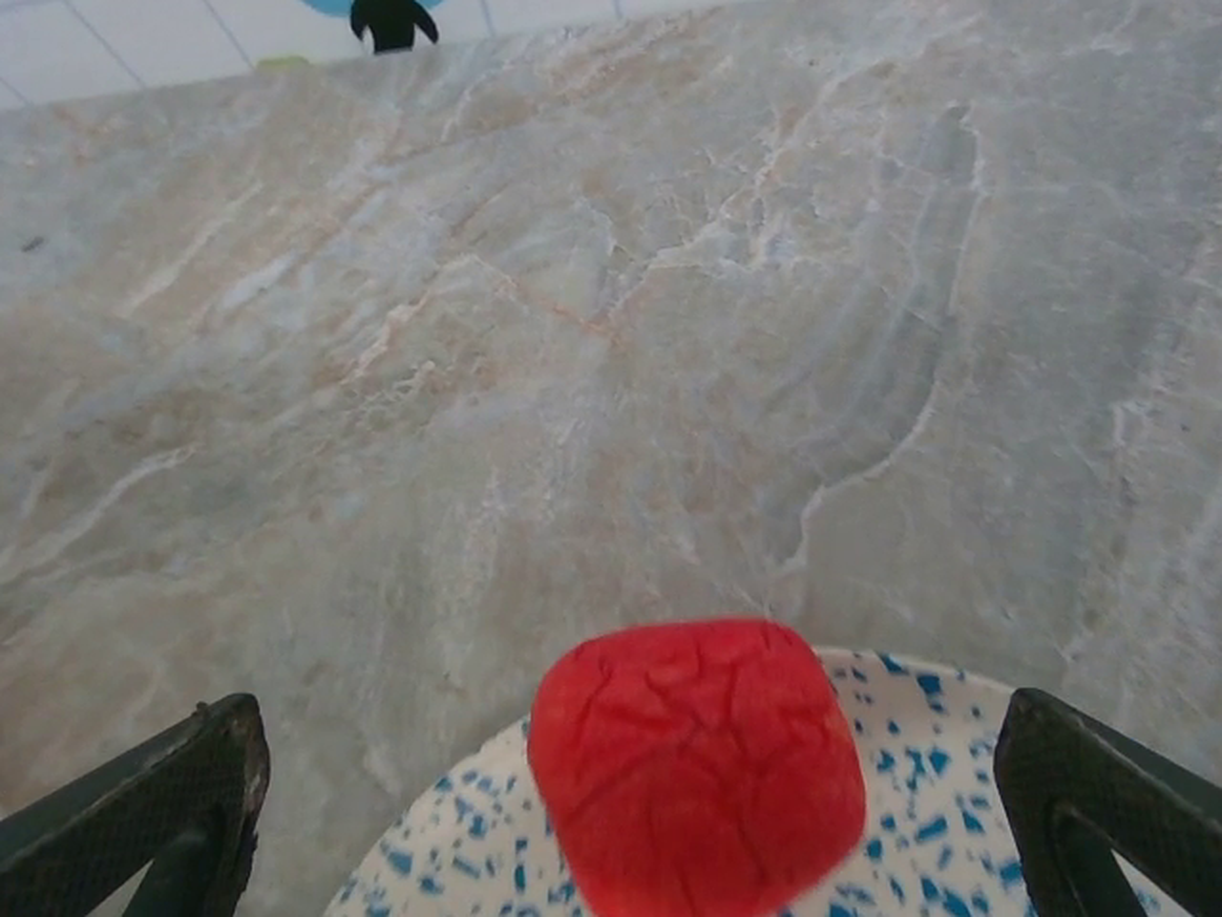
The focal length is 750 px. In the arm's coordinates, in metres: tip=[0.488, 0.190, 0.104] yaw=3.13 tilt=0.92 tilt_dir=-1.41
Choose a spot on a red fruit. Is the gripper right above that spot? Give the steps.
Red fruit: at (697, 767)
Where the gripper would land: (677, 752)
Gap right in the picture ≈ 0.003 m
Gap up in the picture ≈ -0.002 m
Picture right, in the arm's axes = (cos(yaw), sin(yaw)) = (cos(3.13), sin(3.13)) = (-1.000, 0.012)
Picture up, in the arm's axes = (-sin(yaw), cos(yaw)) = (-0.012, -1.000)
Move = gap right × picture right + gap up × picture up = 0.003 × (-1.000, 0.012) + (-0.002) × (-0.012, -1.000) = (-0.003, 0.002) m
Goal = tip + move = (0.488, 0.190) + (-0.003, 0.002) = (0.485, 0.192) m
Distance to move = √((-0.003)² + 0.002²) = 0.004 m
Lined up (within 0.02 m)? 0.004 < 0.02, so yes
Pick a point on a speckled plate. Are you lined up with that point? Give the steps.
Speckled plate: at (917, 841)
Where the gripper would land: (677, 752)
Gap right in the picture ≈ 0.042 m
Gap up in the picture ≈ -0.015 m
Picture right, in the arm's axes = (cos(yaw), sin(yaw)) = (cos(3.13), sin(3.13)) = (-1.000, 0.012)
Picture up, in the arm's axes = (-sin(yaw), cos(yaw)) = (-0.012, -1.000)
Move = gap right × picture right + gap up × picture up = 0.042 × (-1.000, 0.012) + (-0.015) × (-0.012, -1.000) = (-0.042, 0.016) m
Goal = tip + move = (0.488, 0.190) + (-0.042, 0.016) = (0.446, 0.206) m
Distance to move = √((-0.042)² + 0.016²) = 0.045 m
Lined up (within 0.02 m)? 0.045 ≥ 0.02, so no
